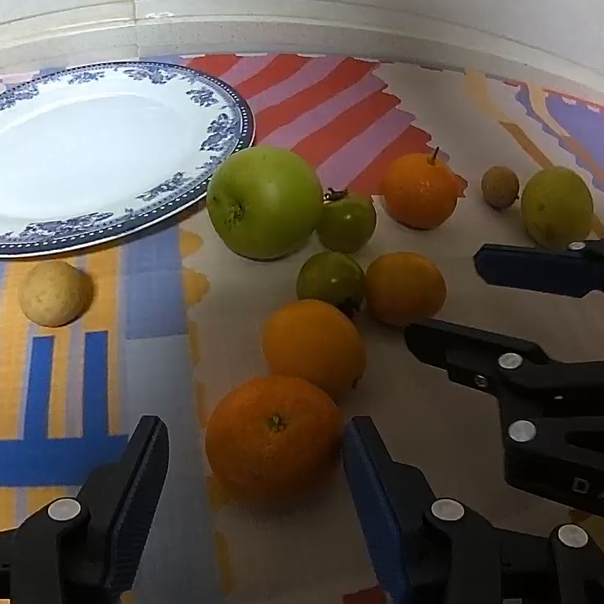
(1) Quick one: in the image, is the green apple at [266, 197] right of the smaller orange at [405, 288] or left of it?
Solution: left
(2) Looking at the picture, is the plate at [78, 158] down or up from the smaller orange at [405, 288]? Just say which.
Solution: up
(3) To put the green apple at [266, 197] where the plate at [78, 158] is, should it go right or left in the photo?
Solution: left
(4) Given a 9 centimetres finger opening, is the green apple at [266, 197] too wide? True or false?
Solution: False
